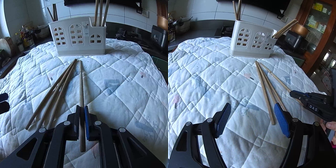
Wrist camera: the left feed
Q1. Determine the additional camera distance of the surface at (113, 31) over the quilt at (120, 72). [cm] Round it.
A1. 51

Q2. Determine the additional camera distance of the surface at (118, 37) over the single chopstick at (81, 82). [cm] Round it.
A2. 34

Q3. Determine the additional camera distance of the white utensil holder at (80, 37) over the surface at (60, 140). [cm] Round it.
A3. 18

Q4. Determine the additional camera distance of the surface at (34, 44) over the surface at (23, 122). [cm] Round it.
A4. 55

